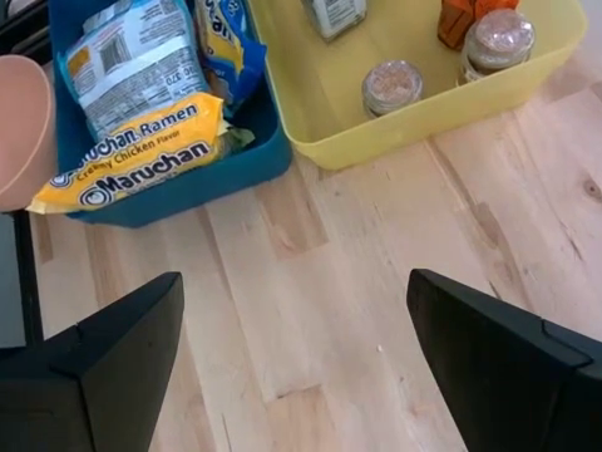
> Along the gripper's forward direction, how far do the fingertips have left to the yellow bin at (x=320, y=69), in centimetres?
I'd say 28.1 centimetres.
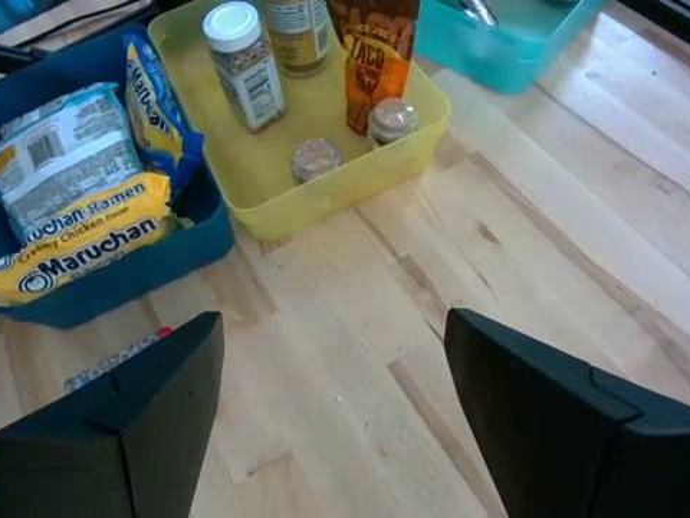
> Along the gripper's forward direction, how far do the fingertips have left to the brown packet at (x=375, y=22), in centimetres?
I'd say 29.0 centimetres.
